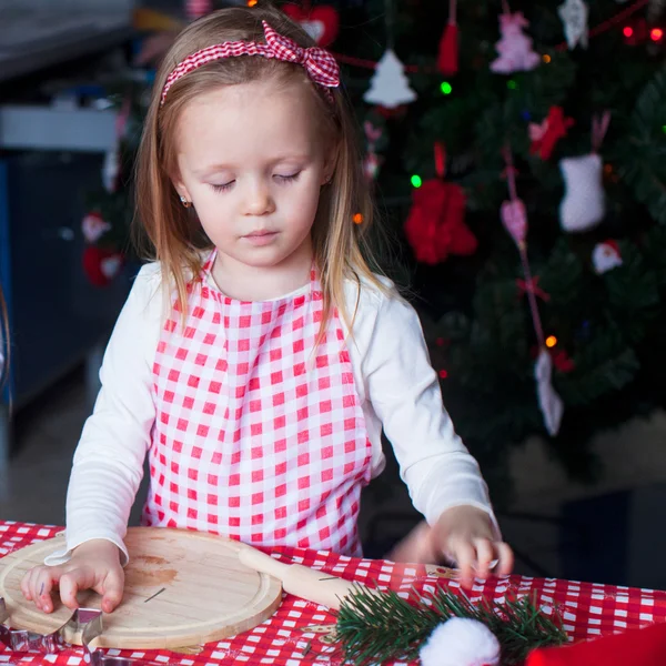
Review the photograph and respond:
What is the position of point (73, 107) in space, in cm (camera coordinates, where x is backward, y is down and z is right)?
(-333, -73, -84)

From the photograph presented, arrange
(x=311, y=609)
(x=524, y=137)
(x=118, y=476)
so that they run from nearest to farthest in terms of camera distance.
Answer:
(x=311, y=609)
(x=118, y=476)
(x=524, y=137)

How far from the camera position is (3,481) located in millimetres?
2863

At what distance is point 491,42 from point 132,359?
160 cm

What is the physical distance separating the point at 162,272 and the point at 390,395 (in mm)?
305

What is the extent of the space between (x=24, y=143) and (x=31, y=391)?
80cm

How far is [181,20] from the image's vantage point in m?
4.07

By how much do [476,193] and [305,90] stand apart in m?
1.43

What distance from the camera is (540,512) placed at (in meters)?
2.67

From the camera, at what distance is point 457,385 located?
110 inches

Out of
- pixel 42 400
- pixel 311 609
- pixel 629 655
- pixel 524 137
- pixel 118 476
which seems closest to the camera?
pixel 629 655

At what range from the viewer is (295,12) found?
2387 millimetres

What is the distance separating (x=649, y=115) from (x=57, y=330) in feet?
6.88

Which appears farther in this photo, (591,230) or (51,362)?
(51,362)

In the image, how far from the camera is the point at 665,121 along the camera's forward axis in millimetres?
2344

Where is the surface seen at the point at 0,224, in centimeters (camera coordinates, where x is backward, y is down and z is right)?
(-312, -33, -101)

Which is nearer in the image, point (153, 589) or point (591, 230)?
point (153, 589)

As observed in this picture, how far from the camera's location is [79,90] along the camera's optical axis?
11.3 ft

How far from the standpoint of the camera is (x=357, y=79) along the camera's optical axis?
2.52m

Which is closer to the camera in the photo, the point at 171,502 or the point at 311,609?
the point at 311,609

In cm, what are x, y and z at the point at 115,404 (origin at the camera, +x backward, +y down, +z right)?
(-120, 8, -25)

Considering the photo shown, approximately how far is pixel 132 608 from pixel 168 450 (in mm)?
350

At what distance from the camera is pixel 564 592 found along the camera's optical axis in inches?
36.3
